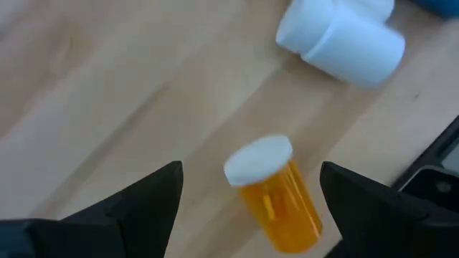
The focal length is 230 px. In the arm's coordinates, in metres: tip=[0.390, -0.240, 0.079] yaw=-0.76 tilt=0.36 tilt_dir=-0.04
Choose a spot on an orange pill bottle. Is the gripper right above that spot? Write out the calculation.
Orange pill bottle: at (262, 172)
Where the gripper would land: (216, 144)
Offset right in the image ~ 0.024 m
Offset up in the image ~ -0.013 m
Image right, in the arm's axes = (cos(yaw), sin(yaw)) = (cos(-0.76), sin(-0.76)) = (0.725, -0.689)
Image up, in the arm's axes = (-sin(yaw), cos(yaw)) = (0.689, 0.725)
Move = offset right * image right + offset up * image up = 0.024 * (0.725, -0.689) + (-0.013) * (0.689, 0.725) = (0.008, -0.026) m
Target = tip + move = (0.390, -0.240) + (0.008, -0.026) = (0.398, -0.266) m
Length of the move = sqrt(0.008**2 + (-0.026)**2) = 0.027 m
Lined up (within 0.02 m)? 0.027 >= 0.02, so no
